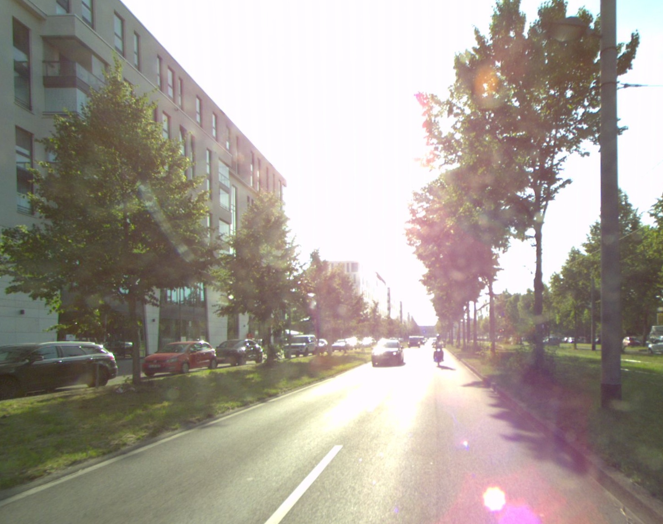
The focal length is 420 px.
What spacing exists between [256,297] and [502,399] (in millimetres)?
13763

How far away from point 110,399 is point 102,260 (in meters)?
3.66

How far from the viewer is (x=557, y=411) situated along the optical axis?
23.8ft

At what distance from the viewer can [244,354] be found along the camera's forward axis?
25112mm

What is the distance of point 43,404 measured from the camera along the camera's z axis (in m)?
11.6

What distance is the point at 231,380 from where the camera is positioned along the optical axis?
56.0ft

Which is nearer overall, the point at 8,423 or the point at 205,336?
the point at 8,423

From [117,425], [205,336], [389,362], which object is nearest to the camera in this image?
[117,425]

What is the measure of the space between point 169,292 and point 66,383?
3.97 m

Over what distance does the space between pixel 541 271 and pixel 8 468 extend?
11.3 m

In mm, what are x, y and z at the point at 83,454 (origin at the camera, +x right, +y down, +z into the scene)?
(-3582, 2904, 6829)

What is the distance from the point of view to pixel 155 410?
35.6ft

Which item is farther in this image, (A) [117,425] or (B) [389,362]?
(B) [389,362]

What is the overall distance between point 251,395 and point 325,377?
5675mm

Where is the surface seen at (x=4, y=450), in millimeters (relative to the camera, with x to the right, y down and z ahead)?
(-4841, 2946, 7295)

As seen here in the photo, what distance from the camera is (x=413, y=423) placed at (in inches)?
301

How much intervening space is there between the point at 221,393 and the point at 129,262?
4.38 m

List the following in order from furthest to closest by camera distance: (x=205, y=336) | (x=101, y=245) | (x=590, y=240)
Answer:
(x=205, y=336) → (x=590, y=240) → (x=101, y=245)

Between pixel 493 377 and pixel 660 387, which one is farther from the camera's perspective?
pixel 493 377

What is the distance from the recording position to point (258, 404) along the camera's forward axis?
1114 cm

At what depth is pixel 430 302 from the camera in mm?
41407

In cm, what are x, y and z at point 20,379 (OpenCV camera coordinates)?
(-773, 318, 1258)

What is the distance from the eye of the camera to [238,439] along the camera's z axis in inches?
290
